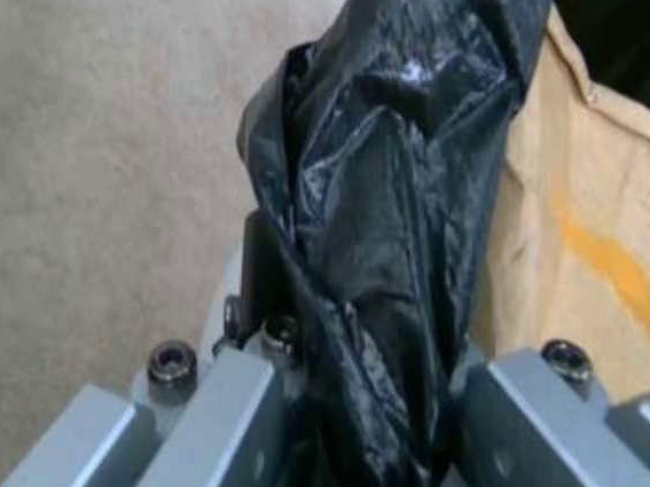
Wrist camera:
> Range to the brown paper bag @ (643, 280)? Roughly is fine. Reply in plain English.
From where the picture was taken, the brown paper bag @ (643, 280) is about 15 cm away.
> Give an estimate of the distance between the spot at pixel (616, 251) and the spot at pixel (535, 138). Roughly is fine. Reply in plain English.
The distance separating the spot at pixel (616, 251) and the spot at pixel (535, 138) is roughly 3 cm.
> How much is the distance from the spot at pixel (517, 204) to the brown paper bag @ (643, 280)? Roughly is fine. Reply in plain English.
The 3D distance between the spot at pixel (517, 204) and the brown paper bag @ (643, 280) comes to 4 cm.
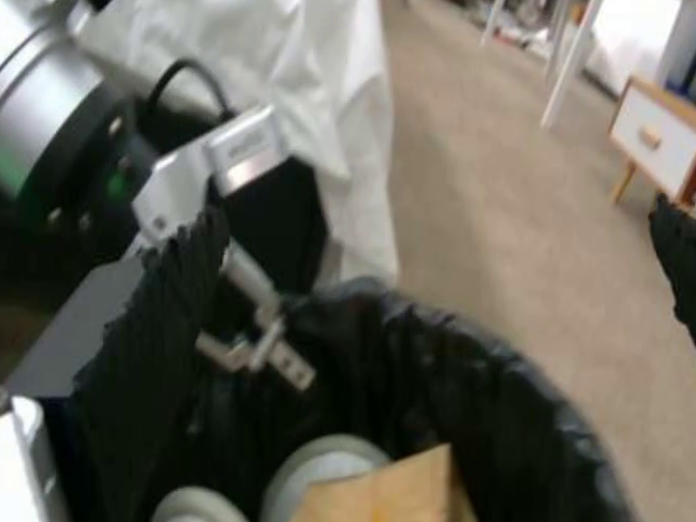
> Range to the bin @ (528, 442)? Roughly is fine. Reply in plain English.
From where the picture was taken, the bin @ (528, 442) is about 26 cm away.
> Give an estimate of the distance between the spot at pixel (4, 134) and the bin @ (528, 442). Roughly is fine. Reply in plain English.
The distance separating the spot at pixel (4, 134) and the bin @ (528, 442) is roughly 27 cm.
> How much is the distance from the spot at pixel (369, 379) to the spot at pixel (356, 388)? Roughly is fine. Reply in plain English.
The 3D distance between the spot at pixel (369, 379) and the spot at pixel (356, 388) comes to 1 cm.
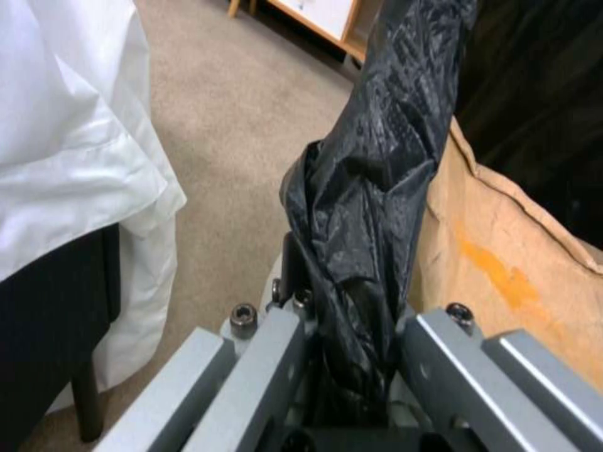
> Range to the brown paper bag @ (503, 250)? Roughly is fine. Reply in plain English.
From where the picture was taken, the brown paper bag @ (503, 250) is about 14 cm away.
> Give an estimate of the distance between the brown paper bag @ (503, 250) and the spot at pixel (536, 247). Roughly is fine. Reply in plain English.
The distance separating the brown paper bag @ (503, 250) and the spot at pixel (536, 247) is roughly 2 cm.
> How much is the distance from the spot at pixel (580, 324) to the spot at pixel (431, 238)? Roughly is fine. Reply in plain English.
The 3D distance between the spot at pixel (580, 324) and the spot at pixel (431, 238) comes to 7 cm.
